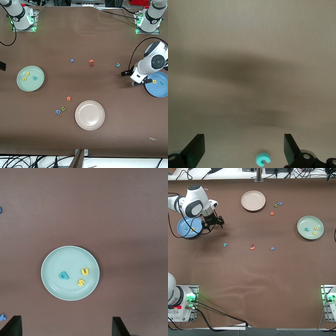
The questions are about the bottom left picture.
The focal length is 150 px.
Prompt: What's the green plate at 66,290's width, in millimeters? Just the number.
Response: 199

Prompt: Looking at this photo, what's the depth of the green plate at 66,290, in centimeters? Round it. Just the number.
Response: 56

